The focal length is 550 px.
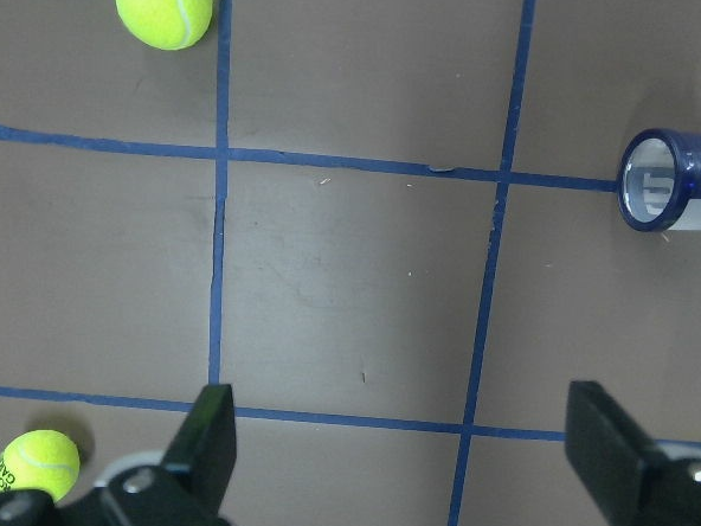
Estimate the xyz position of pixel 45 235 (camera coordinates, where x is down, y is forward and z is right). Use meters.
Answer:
(-0.024, 0.483, -0.268)

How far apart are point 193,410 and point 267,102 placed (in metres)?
0.37

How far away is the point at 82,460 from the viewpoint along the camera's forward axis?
0.53 meters

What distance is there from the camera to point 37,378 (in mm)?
510

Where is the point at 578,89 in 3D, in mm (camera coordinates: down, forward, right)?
(-144, 454, 189)

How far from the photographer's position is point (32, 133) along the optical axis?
466 millimetres

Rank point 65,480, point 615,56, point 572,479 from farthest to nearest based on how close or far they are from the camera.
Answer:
point 572,479 > point 65,480 > point 615,56

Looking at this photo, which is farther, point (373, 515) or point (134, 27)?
point (373, 515)

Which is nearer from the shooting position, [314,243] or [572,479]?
[314,243]

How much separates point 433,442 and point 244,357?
7.70 inches

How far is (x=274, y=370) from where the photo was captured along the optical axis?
508mm

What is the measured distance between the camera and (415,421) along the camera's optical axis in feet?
1.69

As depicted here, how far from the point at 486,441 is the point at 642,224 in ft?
0.79

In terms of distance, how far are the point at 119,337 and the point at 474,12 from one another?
1.366ft

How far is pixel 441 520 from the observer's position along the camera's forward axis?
53.6 cm

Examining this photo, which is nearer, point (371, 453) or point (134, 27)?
point (134, 27)

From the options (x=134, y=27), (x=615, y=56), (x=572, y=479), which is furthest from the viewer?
(x=572, y=479)

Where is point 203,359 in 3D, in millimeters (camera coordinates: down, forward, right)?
(89, 506, -135)

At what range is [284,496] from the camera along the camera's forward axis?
0.53 m

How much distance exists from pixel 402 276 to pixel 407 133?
0.407 ft

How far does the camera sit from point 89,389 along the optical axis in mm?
512

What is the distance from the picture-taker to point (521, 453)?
20.50 inches

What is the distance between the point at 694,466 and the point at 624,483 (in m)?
0.01
